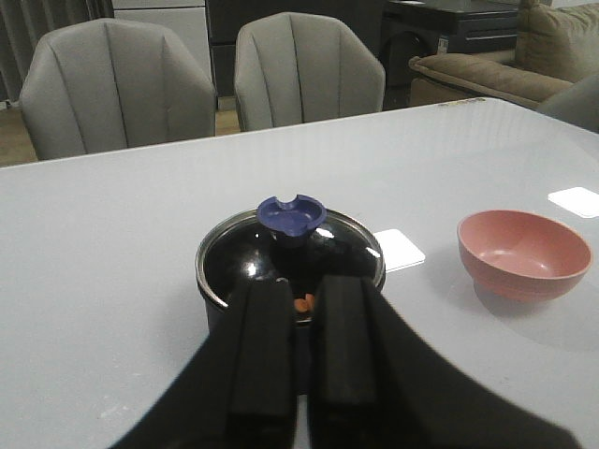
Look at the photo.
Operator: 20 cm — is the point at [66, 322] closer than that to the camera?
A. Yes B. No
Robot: B. No
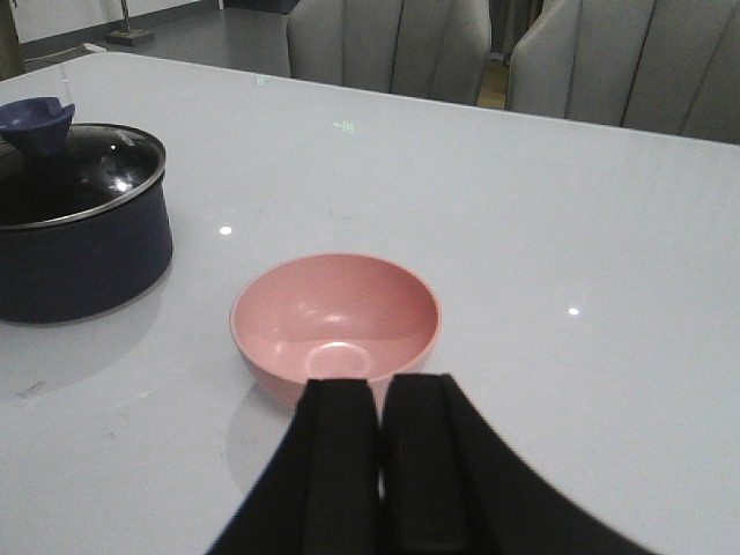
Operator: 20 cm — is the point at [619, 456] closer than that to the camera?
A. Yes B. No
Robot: B. No
